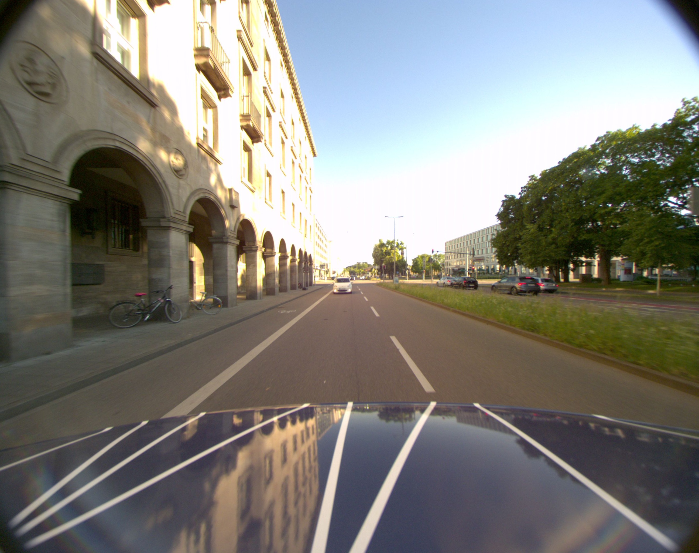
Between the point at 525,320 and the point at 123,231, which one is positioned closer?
the point at 525,320

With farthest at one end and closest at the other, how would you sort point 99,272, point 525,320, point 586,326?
point 99,272 > point 525,320 > point 586,326

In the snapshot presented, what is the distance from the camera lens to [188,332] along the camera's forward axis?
23.4ft

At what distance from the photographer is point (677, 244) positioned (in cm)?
1662

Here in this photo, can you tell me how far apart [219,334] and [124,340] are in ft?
6.94

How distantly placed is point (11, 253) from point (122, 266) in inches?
262

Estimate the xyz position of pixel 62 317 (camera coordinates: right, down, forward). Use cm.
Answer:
(-569, 77, 486)

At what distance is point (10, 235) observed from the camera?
412 centimetres

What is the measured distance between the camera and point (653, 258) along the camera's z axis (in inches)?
659

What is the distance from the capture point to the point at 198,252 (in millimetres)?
14659

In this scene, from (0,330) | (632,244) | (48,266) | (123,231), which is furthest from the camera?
(632,244)

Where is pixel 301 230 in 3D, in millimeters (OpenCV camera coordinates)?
(-5738, -5725, 28652)

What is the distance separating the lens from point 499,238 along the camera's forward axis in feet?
115

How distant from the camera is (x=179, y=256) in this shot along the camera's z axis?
821 cm

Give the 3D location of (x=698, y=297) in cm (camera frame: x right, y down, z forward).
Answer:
(2445, 127, 1728)

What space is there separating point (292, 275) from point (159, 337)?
19.6 meters

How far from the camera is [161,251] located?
25.0 feet

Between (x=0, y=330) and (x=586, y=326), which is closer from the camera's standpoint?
(x=0, y=330)

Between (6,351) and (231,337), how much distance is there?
12.4 feet

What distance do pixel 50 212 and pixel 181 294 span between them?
3979 millimetres

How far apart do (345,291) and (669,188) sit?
24492 millimetres

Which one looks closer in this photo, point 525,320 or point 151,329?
point 525,320

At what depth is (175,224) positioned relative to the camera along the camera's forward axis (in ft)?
26.3
